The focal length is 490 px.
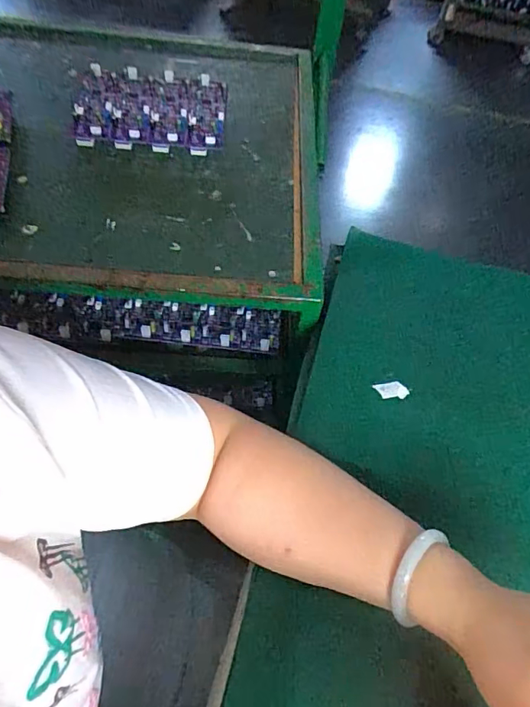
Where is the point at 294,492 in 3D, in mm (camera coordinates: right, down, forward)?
(20, 96, 337)

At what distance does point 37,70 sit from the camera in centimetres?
71.4

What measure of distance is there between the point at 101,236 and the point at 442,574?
462mm

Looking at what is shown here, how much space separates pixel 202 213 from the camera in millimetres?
571

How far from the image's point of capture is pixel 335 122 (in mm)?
2281

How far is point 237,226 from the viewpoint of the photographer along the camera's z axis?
1.816 feet

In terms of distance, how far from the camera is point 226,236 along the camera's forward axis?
1.797 feet

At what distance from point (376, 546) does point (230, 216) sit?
0.401 m

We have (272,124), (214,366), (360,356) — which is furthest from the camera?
(272,124)

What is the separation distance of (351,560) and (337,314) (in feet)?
0.918

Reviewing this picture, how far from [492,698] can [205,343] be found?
17.04 inches

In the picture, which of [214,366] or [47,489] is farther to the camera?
[214,366]

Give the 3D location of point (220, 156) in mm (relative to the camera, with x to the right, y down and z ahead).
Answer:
(-58, -258, 637)

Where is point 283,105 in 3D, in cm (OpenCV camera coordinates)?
(2.8, -37.2, 73.1)

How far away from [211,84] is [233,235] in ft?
0.838

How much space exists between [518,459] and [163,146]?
0.547 m

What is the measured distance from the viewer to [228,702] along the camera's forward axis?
1.095 feet

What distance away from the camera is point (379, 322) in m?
0.510

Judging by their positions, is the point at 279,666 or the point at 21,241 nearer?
the point at 279,666

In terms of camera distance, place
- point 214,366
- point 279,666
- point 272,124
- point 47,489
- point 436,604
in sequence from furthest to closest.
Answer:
point 272,124 → point 214,366 → point 279,666 → point 436,604 → point 47,489

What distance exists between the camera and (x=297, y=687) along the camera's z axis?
0.337 m

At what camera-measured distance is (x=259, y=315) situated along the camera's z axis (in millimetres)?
631

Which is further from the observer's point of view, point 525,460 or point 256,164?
point 256,164
